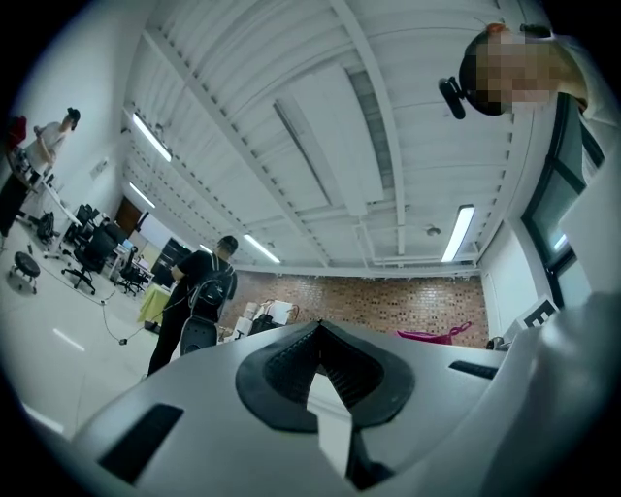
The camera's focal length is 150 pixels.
Given point column 248, row 309 and point column 258, row 330, the farther one from the lens is point column 248, row 309.
Seen from the camera, point column 429, row 177 lies at a depth of one hundred forty-nine centimetres.
Between point column 310, row 204 and point column 211, row 204, the one that lies farther from the camera is point column 211, row 204.
